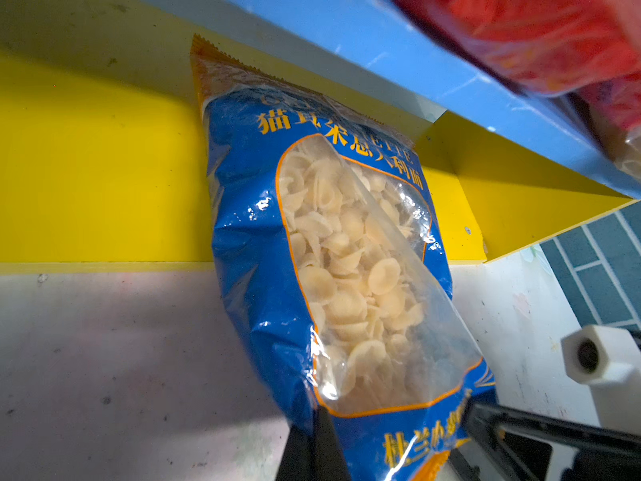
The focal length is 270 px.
**Question:** At what distance from the camera does the spot at (132, 425) appear? Round it.
**Answer:** 4 inches

**Question:** what is distance of the spot at (533, 259) to the camera
Round it.
**Answer:** 17 inches

**Question:** distance from the spot at (75, 88) to the spot at (309, 414)? Round it.
**Answer:** 8 inches

**Question:** i need the depth for the spot at (75, 88)
Round it.
**Answer:** 6 inches

**Question:** Where along the depth axis is the spot at (309, 414), counting from the camera? Round it.
**Answer:** 3 inches

**Question:** Using depth, how far is the spot at (132, 425) from the spot at (533, 259)? Round it.
**Answer:** 21 inches

**Question:** how far away is the spot at (429, 216) from the camera in this shot
Round it.
**Answer:** 7 inches

**Question:** I'd like the distance from the camera to the spot at (444, 63). Round it.
**Answer:** 3 inches

